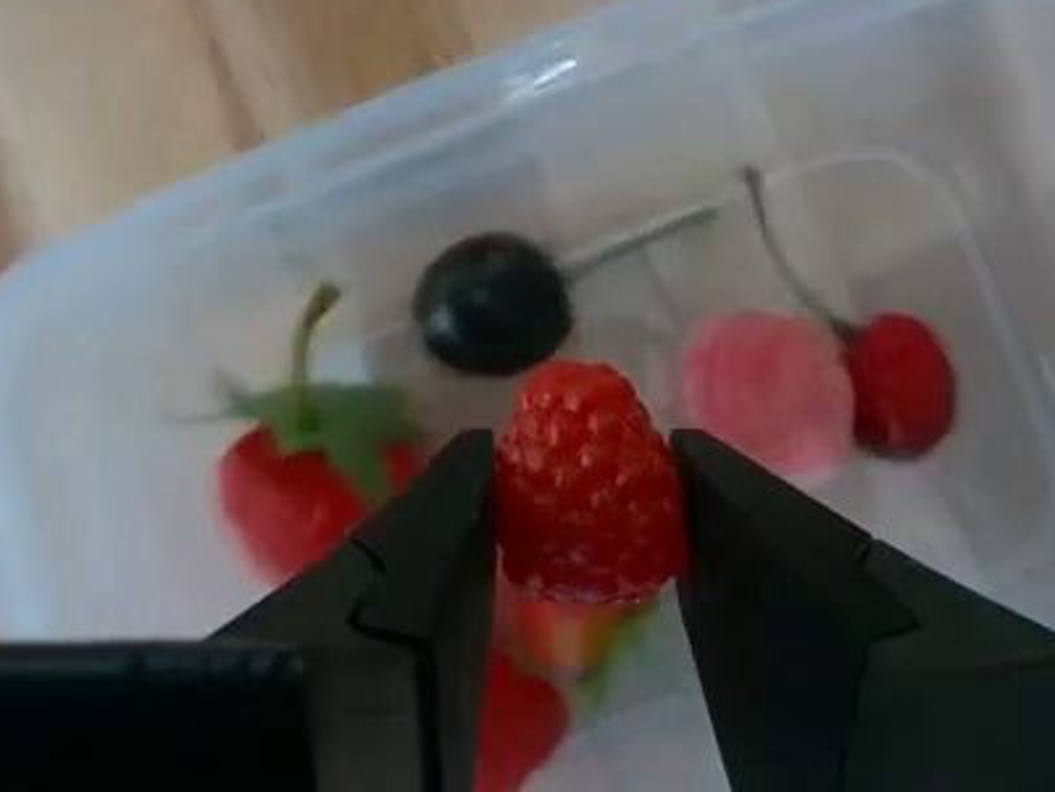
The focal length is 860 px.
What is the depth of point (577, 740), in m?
0.16
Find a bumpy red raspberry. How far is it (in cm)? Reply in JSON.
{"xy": [590, 477], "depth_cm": 9.1}
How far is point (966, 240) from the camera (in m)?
0.16
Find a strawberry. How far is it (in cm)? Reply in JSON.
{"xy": [282, 490], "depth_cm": 13.9}
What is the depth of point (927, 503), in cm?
15.4
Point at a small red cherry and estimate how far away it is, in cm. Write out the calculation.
Pixel: (901, 382)
Opposite edges: (892, 314), (912, 458)
Size in the image = √((912 - 892)² + (458 - 314)²) = 145 px
Actual size ≈ 2.5 cm
Distance = focal length × actual size / size in the image = 860 × 2.5 / 145 = 14.8 cm
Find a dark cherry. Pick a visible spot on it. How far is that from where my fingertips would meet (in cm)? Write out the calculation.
Where the fingertips would meet: pixel (598, 476), depth ≈ 11.0 cm
Dark cherry: pixel (493, 301), depth ≈ 14.7 cm
Forward = object depth - fingertip depth = 14.7 - 11.0 = 3.7 cm
Right of the fingertips ≈ -1.5 cm
Down from the fingertips ≈ -2.3 cm
Straight-line distance = √(forward² + right² + down²) = √(3.7² + (-1.5)² + (-2.3)²) = 4.6 cm
